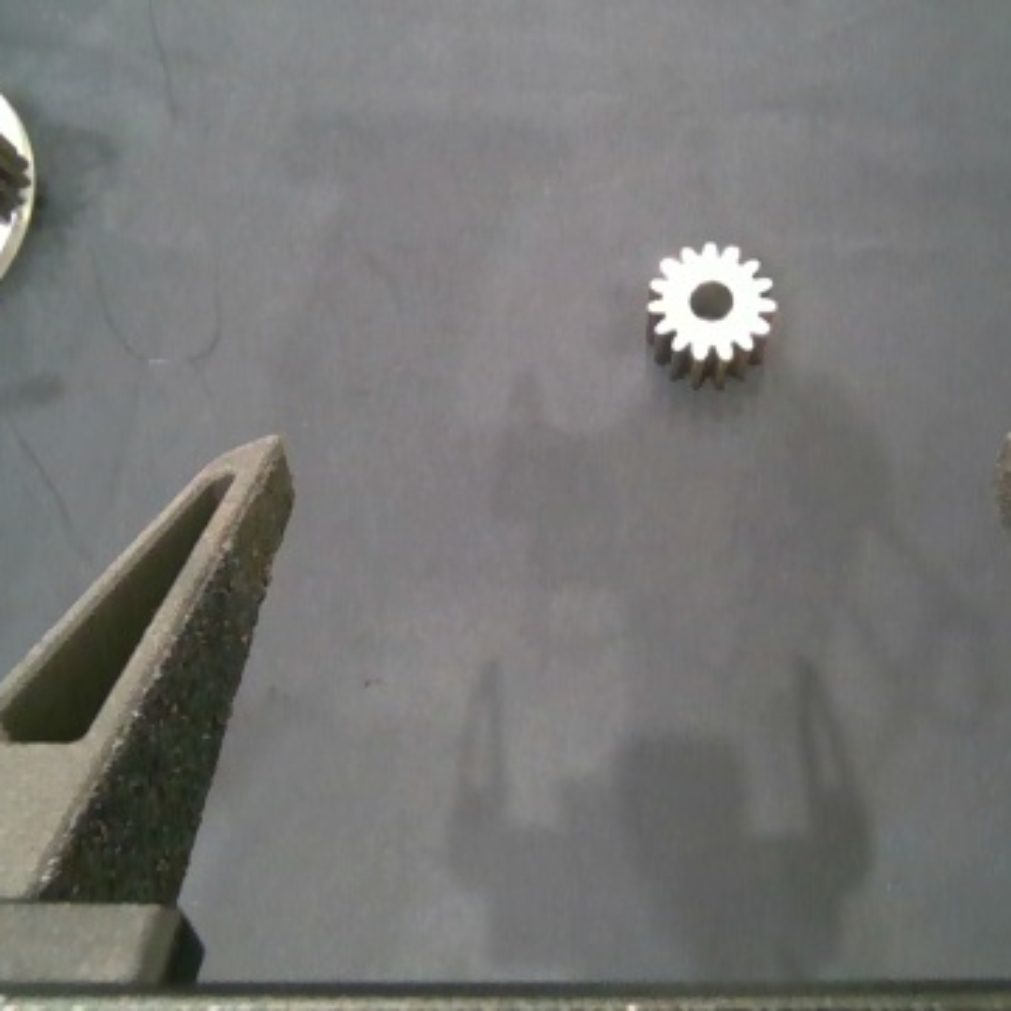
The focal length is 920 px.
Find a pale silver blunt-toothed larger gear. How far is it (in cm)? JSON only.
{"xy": [709, 307], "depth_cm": 31.0}
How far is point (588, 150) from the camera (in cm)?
34.6
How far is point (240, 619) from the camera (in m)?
0.109
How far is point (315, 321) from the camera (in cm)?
33.8
